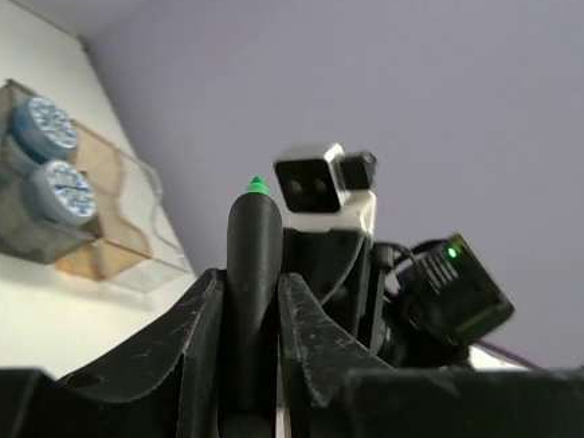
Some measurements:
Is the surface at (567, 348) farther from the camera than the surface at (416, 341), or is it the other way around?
The surface at (567, 348).
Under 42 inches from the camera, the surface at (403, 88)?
Yes.
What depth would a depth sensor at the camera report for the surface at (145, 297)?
25.4 inches.
